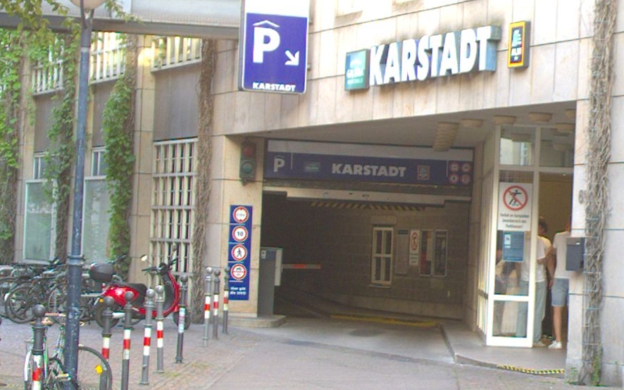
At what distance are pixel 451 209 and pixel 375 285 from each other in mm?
4300

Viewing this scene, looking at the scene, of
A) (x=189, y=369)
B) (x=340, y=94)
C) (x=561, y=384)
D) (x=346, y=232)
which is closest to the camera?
(x=561, y=384)

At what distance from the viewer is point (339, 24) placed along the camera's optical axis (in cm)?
3696

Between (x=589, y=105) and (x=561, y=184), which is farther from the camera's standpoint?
(x=561, y=184)

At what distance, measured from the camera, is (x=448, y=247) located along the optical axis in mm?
45691

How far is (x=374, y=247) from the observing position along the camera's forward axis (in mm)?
49584

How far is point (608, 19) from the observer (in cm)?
2787

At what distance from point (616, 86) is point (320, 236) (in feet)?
85.7

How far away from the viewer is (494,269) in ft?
134

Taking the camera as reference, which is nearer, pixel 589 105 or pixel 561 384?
pixel 561 384

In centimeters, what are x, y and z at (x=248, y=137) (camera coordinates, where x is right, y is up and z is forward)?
(-107, 96, 4118)

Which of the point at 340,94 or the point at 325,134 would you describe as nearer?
the point at 340,94

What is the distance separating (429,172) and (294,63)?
5.39 meters

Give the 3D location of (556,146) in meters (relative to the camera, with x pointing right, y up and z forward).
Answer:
(3.40, 0.67, 33.50)

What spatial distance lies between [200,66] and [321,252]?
871 cm

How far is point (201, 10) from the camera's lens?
125ft

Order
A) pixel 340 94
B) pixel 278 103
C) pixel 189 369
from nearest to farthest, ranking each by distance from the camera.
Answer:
pixel 189 369
pixel 340 94
pixel 278 103

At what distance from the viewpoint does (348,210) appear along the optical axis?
168 ft

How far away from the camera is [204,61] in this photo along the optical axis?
146ft

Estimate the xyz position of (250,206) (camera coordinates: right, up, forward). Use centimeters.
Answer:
(-105, -20, 4124)

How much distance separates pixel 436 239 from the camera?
152ft

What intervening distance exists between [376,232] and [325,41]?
13048 mm

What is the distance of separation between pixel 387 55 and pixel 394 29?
42 centimetres
